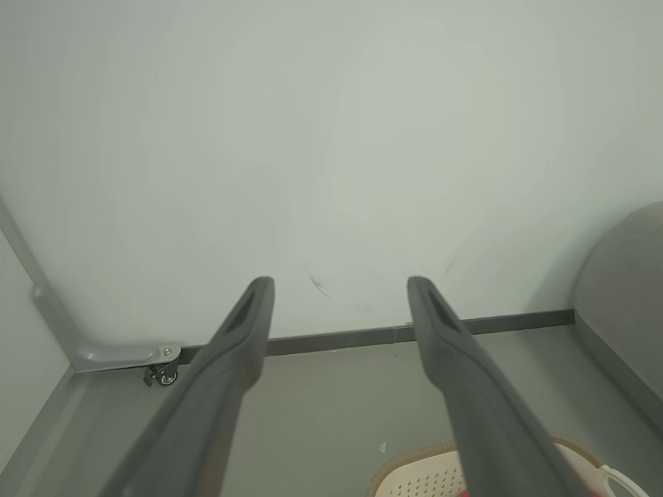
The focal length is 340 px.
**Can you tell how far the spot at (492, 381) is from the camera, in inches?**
2.7

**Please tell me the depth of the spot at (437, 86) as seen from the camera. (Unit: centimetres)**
48.5

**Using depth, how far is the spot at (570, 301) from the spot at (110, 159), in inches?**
36.9

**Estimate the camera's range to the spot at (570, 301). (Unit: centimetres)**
72.9

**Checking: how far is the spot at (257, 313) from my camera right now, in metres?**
0.089

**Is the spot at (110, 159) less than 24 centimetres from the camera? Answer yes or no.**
no

